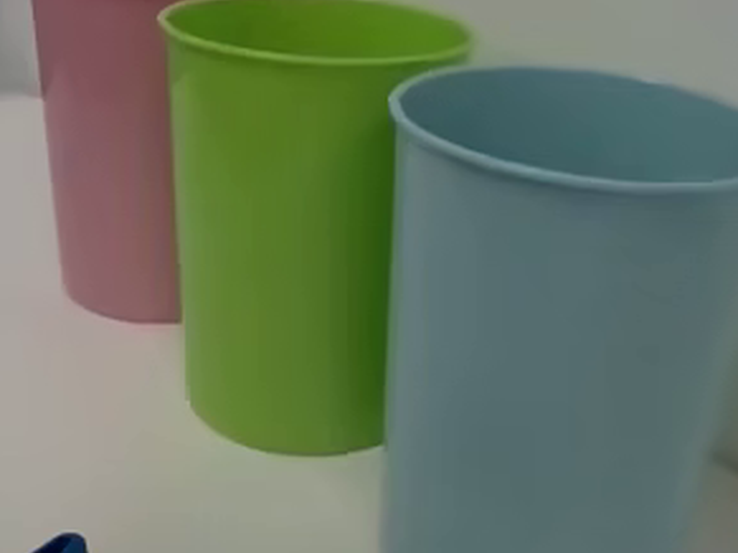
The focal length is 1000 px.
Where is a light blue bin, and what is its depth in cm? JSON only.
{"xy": [569, 305], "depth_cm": 35.6}
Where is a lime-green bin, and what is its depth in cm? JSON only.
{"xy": [280, 138], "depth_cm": 46.6}
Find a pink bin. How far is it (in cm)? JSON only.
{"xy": [102, 74], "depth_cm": 58.5}
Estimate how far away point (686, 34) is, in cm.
52.3
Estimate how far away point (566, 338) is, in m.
0.363
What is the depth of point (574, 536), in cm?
40.4
